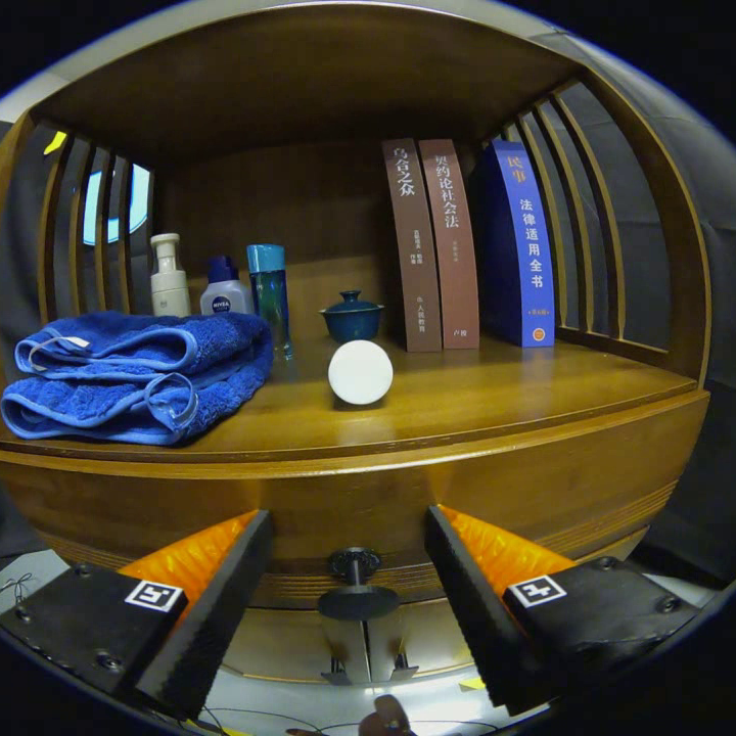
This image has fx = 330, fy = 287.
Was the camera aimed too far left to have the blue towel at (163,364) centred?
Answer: No.
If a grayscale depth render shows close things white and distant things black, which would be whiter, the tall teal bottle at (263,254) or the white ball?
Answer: The white ball.
